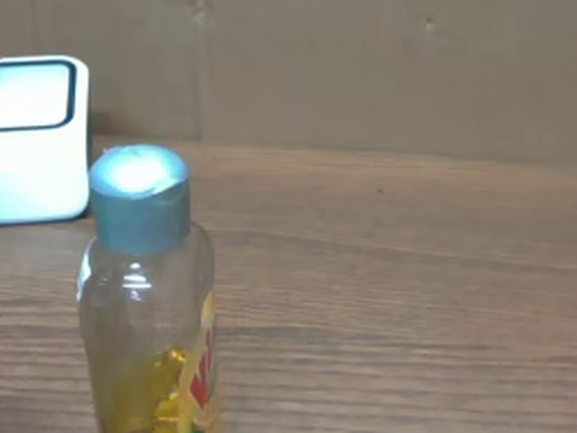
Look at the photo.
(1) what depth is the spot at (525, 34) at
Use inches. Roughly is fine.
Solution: Roughly 22 in.
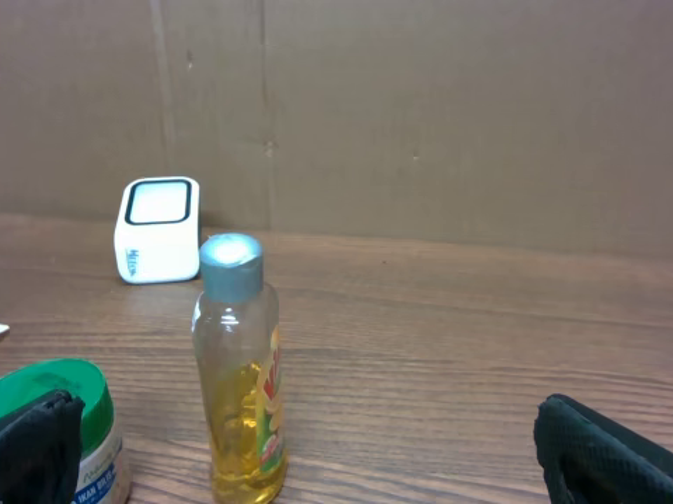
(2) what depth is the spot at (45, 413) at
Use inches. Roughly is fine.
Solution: Roughly 3 in.
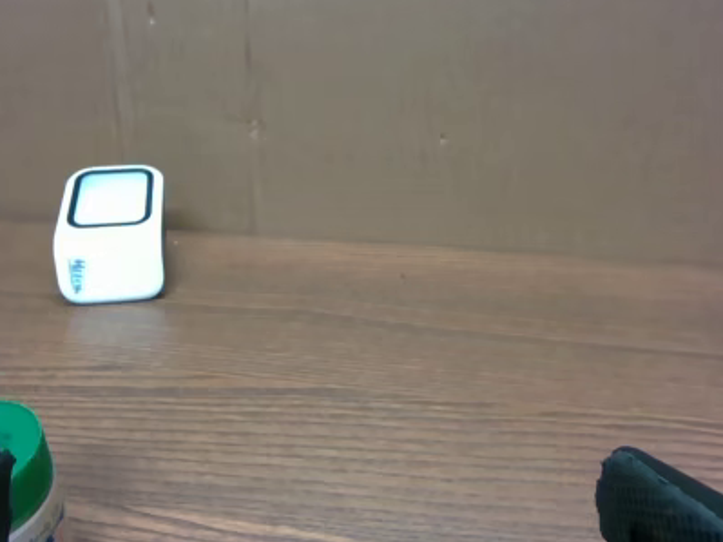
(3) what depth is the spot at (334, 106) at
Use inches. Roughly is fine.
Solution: Roughly 23 in.
